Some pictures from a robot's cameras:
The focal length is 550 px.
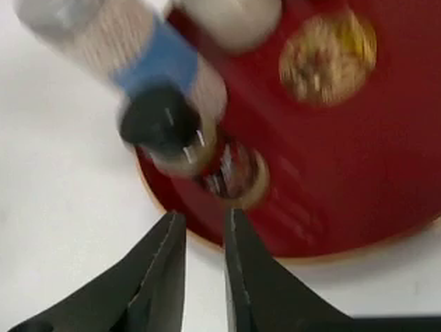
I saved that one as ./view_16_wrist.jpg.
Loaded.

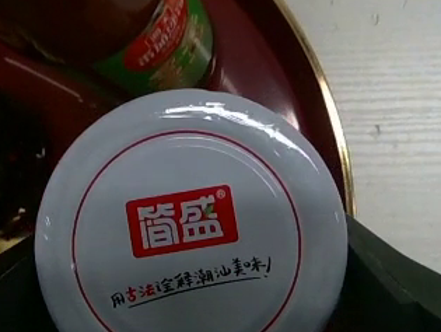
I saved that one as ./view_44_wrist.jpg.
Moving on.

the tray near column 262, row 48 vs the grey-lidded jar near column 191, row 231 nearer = grey-lidded jar
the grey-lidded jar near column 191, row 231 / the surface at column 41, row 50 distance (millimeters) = 66
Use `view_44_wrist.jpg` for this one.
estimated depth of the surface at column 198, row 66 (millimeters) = 197
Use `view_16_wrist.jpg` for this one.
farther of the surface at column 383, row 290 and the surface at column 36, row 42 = surface at column 36, row 42
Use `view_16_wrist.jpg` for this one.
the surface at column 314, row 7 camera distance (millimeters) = 399
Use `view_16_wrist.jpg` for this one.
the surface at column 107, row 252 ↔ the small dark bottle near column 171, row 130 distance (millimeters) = 166
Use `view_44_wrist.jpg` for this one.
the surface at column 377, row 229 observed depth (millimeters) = 215
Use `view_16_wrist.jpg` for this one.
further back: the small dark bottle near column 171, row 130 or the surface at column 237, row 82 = surface at column 237, row 82
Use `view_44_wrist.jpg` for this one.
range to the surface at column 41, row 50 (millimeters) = 135
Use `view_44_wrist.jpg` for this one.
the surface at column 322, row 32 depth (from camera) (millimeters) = 224
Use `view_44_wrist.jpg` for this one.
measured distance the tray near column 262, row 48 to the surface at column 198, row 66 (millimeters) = 36
